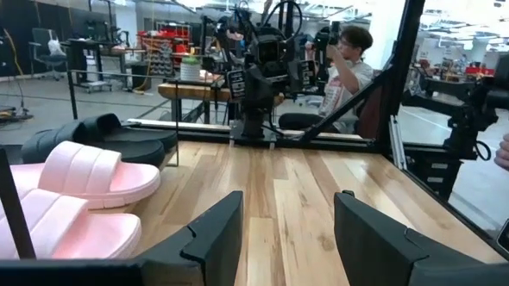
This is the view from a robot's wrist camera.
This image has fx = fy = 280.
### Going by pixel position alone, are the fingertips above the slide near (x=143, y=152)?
No

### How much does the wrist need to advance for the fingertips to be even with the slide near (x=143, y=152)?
33.2 cm

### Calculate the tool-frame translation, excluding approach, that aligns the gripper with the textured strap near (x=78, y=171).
Left 23.6 cm; down 7.3 cm

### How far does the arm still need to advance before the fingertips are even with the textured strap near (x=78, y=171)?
20.8 cm

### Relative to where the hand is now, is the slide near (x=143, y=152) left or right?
Left

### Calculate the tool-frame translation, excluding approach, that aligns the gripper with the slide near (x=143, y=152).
Left 21.3 cm; down 9.0 cm

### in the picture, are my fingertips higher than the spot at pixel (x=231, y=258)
Yes

